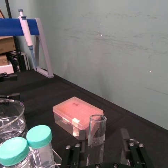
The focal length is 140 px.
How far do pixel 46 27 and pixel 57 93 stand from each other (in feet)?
2.856

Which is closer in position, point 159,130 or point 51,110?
point 159,130

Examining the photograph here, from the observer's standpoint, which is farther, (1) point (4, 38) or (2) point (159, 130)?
(1) point (4, 38)

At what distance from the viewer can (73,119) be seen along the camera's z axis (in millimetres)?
334

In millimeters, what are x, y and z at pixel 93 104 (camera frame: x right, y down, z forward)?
(35, 75, 491)

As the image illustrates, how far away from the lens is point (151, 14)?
1.845ft

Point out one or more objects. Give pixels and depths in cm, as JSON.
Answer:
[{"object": "tube", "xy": [97, 133], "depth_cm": 13.8}]

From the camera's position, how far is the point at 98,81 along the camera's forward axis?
36.52 inches

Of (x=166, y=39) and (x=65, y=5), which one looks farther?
(x=65, y=5)

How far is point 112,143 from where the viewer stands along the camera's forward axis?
13.09 inches

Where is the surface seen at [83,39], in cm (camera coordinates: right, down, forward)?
(-0.2, -29.1, 92.1)

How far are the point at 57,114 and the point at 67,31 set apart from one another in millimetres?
801

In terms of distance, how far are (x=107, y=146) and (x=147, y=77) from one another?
0.455 meters

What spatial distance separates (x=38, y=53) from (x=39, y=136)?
0.647 m

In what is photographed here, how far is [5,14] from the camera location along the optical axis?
1.924 metres

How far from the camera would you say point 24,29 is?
599 mm

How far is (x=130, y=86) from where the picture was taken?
0.746 meters

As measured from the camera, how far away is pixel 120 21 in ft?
2.226
